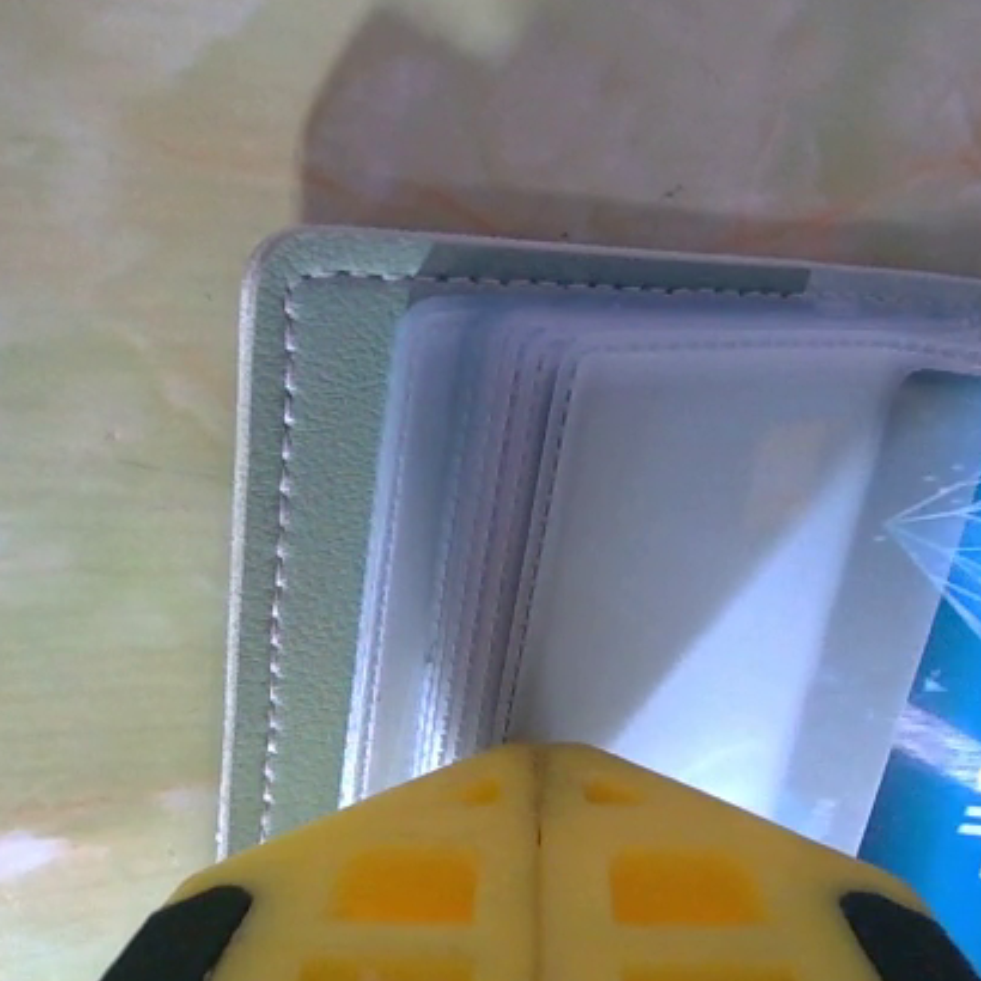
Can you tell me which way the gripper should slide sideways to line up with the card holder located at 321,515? left
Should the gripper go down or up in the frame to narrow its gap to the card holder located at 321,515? up
